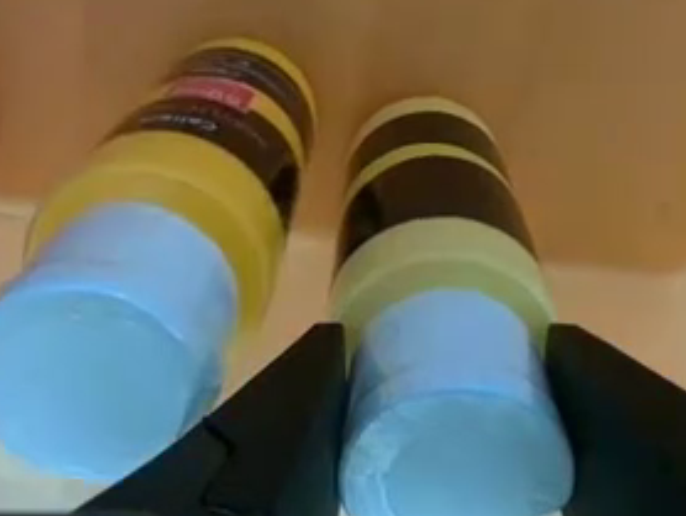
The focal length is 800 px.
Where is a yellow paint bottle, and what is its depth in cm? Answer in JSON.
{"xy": [104, 334], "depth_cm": 8.0}
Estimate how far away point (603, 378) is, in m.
0.09
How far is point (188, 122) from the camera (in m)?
0.12
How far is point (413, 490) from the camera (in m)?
0.09
